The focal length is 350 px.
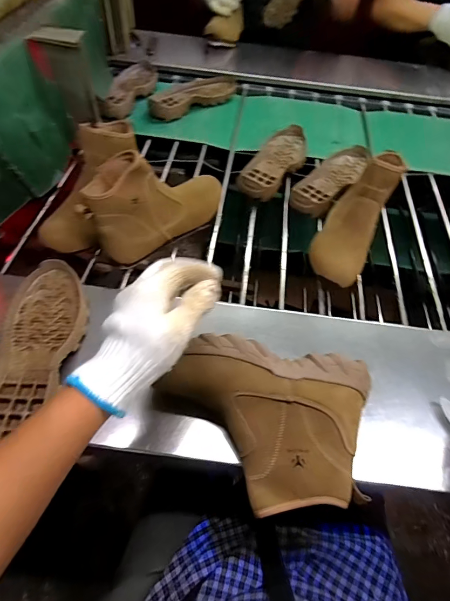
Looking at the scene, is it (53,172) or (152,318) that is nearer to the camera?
(152,318)

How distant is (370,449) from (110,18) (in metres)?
1.22

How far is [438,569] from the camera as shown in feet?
3.16

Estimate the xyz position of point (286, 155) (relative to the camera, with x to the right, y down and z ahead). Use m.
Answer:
(0.147, -0.344, 0.846)

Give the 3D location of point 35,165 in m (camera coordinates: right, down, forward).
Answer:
(-0.353, -0.250, 0.659)

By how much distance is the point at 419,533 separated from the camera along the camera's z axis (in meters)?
1.01

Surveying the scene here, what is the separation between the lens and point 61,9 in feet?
2.45

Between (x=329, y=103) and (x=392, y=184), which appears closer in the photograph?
(x=392, y=184)

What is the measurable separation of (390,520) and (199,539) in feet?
2.65

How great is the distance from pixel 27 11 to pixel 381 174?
2.307 ft

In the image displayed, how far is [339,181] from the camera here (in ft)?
2.70

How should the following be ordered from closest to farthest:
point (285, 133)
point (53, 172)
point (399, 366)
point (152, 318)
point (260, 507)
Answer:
point (152, 318), point (260, 507), point (399, 366), point (53, 172), point (285, 133)

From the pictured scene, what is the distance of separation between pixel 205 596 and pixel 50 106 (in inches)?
34.01

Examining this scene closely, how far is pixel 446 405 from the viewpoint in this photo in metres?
0.47

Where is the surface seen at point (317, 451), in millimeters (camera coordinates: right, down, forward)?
(104, 169, 397)

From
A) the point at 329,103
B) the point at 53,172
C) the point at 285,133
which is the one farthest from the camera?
the point at 329,103

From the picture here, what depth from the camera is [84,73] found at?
69.2cm

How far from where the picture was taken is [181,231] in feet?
2.15

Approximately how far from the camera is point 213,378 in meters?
0.41

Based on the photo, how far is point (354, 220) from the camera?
625 millimetres

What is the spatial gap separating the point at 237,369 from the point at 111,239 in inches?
12.83

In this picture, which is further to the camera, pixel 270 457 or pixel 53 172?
pixel 53 172

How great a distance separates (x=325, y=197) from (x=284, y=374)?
491 mm
